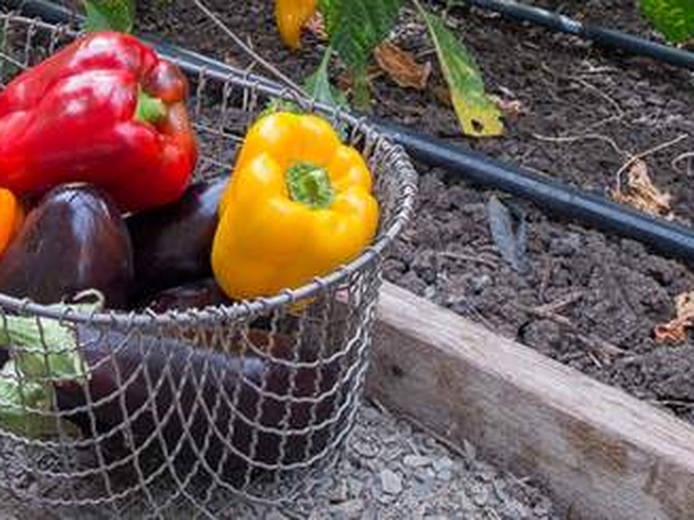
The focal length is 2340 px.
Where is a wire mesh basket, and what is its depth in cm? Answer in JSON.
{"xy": [92, 359], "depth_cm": 121.5}
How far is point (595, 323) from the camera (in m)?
1.389
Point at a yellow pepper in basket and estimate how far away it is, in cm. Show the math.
Position in the image: (291, 206)
Edge pixels: (243, 298), (334, 130)
Size in pixels = sqrt((334 - 243)^2 + (298 - 130)^2) = 191 px
True size ≈ 10.3 cm
Distance from the camera = focal length * true size / size in pixels = 2340 * 10.3 / 191 = 126.2 cm
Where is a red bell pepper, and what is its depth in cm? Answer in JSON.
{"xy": [96, 124], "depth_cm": 131.3}
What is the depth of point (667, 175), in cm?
155.9
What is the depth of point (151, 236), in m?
1.336
